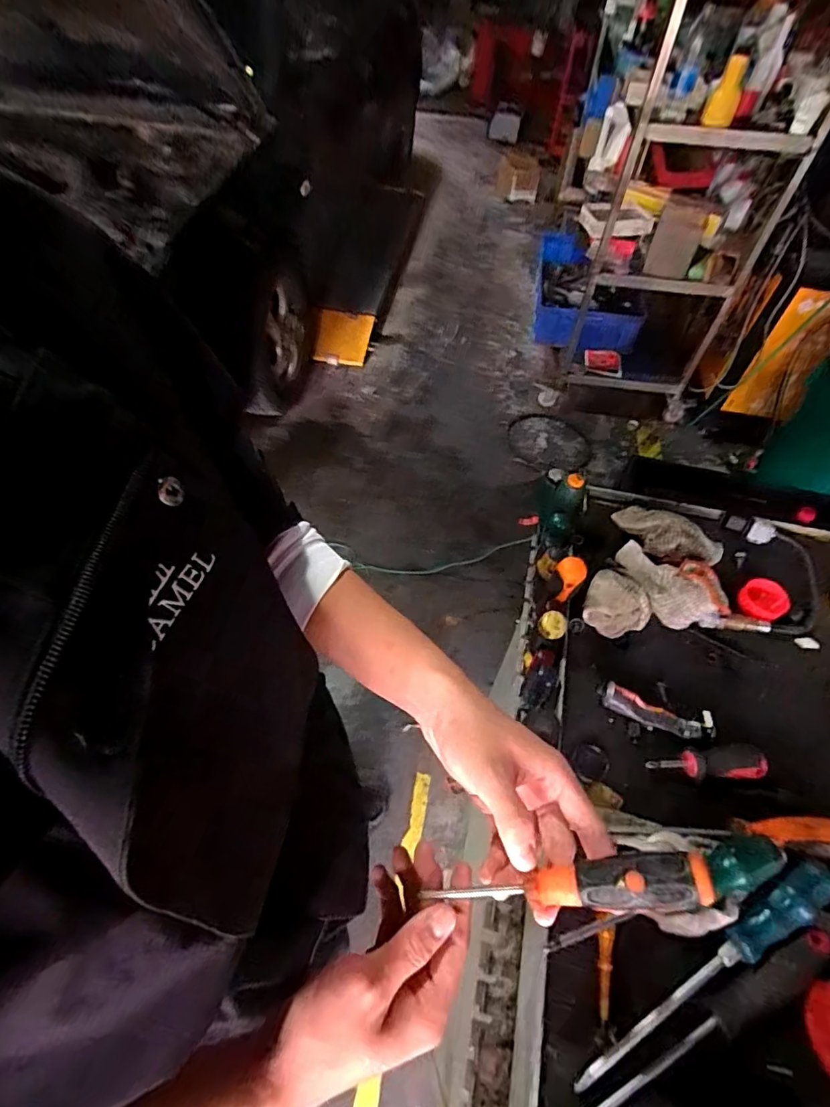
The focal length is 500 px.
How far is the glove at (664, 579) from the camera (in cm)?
54.8
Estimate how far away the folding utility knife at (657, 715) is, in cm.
48.6
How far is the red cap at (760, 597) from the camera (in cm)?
56.4
